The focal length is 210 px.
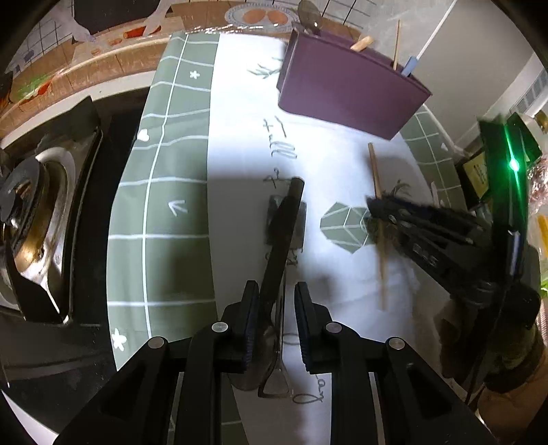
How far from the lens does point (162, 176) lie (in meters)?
0.150

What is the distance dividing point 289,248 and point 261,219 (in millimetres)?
31

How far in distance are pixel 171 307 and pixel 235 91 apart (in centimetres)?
24.3

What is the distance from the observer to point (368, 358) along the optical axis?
63mm

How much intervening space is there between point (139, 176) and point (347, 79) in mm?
226

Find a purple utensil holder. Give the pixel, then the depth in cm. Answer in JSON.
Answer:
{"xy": [349, 92], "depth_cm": 19.1}

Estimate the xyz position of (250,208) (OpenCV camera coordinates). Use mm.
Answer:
(-20, -18, 167)

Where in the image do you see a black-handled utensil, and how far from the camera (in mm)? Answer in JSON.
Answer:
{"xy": [282, 239], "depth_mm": 162}

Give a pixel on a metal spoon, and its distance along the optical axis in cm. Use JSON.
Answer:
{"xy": [260, 369], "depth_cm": 12.0}

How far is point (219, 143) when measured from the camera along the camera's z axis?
0.590ft

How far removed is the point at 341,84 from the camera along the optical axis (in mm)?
181

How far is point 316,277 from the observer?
0.157 meters

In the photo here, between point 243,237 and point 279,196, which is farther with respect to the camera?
point 279,196

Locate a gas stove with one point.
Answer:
(37, 212)

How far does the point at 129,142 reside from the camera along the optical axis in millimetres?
160

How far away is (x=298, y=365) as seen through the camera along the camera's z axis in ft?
0.419

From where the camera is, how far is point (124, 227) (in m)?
0.125

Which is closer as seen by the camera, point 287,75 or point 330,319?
point 330,319

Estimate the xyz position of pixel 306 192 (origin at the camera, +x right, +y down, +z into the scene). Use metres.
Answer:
(0.028, -0.035, 0.186)

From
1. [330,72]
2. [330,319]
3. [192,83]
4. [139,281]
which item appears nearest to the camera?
[330,319]

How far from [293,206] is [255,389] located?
0.146m
